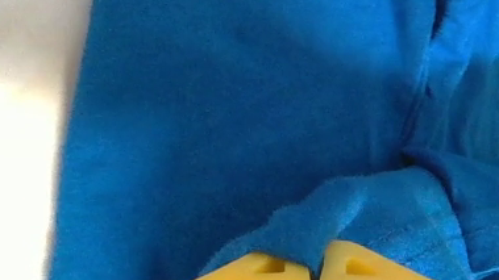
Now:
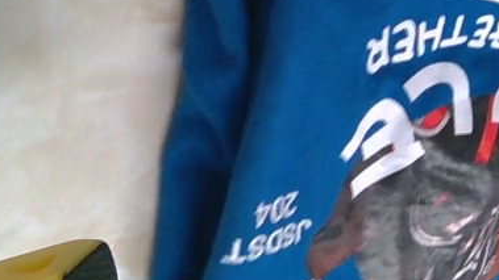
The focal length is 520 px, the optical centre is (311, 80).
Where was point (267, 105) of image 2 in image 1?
hidden
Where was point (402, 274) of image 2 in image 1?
out of view
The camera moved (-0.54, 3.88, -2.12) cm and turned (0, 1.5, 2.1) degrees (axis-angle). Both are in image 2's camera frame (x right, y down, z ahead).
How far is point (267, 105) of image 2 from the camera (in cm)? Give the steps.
In image 1: hidden, so can't triangulate
Estimated depth ≈ 14.7 cm
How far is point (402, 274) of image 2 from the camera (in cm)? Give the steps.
In image 1: out of view, so can't triangulate
Estimated depth ≈ 20.5 cm
